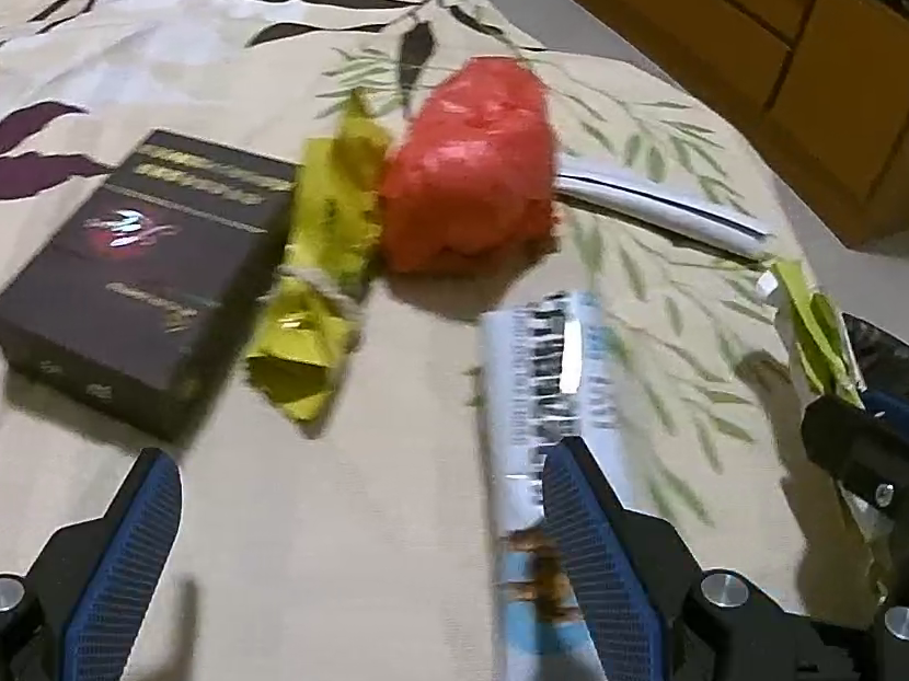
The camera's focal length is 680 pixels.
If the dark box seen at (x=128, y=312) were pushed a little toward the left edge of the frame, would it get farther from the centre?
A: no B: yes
B
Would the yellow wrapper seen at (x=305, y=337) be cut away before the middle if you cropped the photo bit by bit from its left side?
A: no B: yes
B
